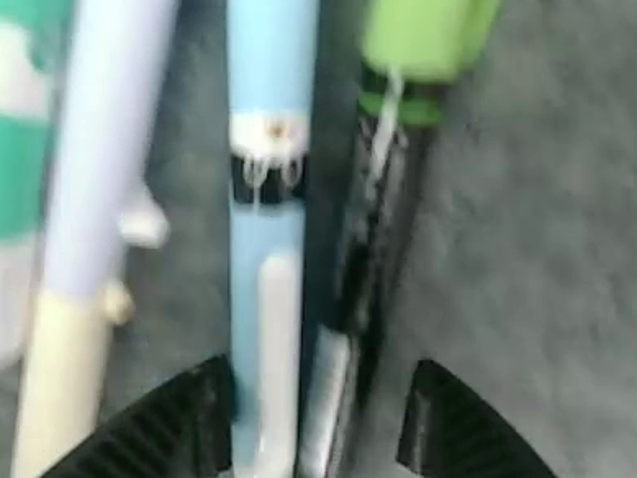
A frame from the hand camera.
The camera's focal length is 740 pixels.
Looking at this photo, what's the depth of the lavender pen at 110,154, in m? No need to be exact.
0.11 m
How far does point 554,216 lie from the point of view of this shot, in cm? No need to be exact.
11 cm
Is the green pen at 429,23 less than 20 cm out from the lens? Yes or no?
Yes
